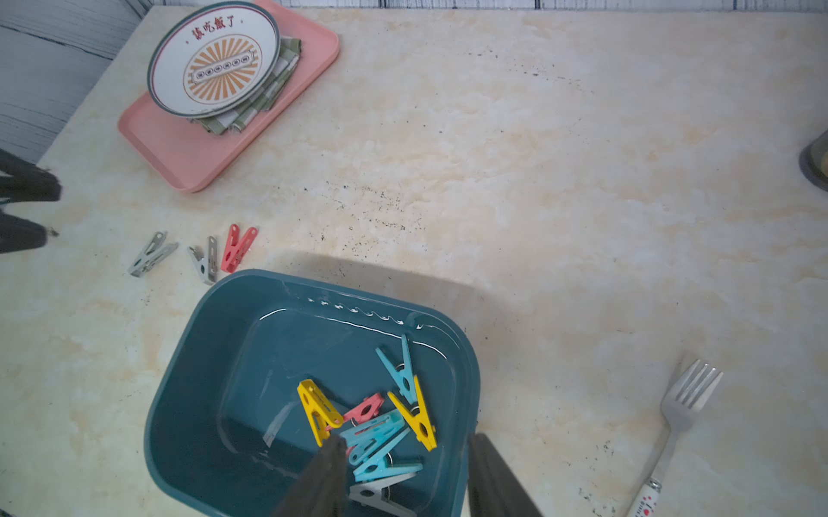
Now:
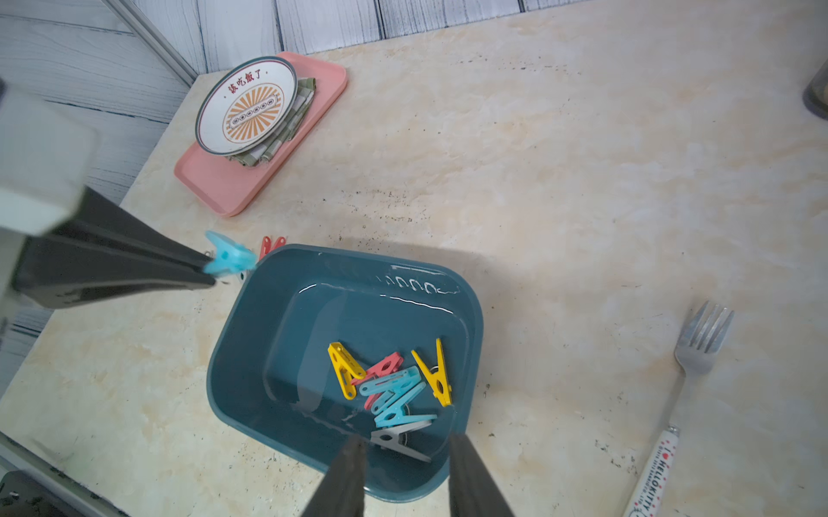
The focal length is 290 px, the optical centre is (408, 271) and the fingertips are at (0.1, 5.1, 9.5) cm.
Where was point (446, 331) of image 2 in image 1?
[432, 367]
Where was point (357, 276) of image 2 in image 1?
[331, 305]
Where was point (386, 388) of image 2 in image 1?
[366, 437]
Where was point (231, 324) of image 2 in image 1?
[181, 355]
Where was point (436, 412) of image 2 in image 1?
[421, 460]
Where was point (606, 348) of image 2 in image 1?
[597, 394]
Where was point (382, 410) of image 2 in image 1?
[362, 461]
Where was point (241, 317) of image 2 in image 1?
[192, 347]
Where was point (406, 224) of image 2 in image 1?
[398, 232]
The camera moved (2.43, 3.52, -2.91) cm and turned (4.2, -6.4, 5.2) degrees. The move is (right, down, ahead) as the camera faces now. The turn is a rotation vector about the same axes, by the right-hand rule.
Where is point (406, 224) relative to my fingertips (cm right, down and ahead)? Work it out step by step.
In image 1: (398, 232)
Lens distortion: small
Without the rotation = (398, 232) rotated by (-4.2, 6.4, -5.2) degrees = (428, 253)
Shift in y = 253 − 224 = 29 px
Pixels from centre = 253 − 271 = -18 px
Depth = (focal length × move down − pixels from centre × move ahead) / shift = (290 × 3.52 − (-18) × (-2.91)) / 29 = (1020.8 − 52.38) / 29 = 968.42 / 29 = 33.4 cm
Right of the camera ≈ -0.3 cm
Down from the camera ≈ -5.0 cm
From the fingertips = (right, down, depth) − fingertips = (-0.3, -5.0, 33.4) − (0.1, 5.1, 9.5) = (-0.4, -10.1, 23.9) cm
Between the fingers? no
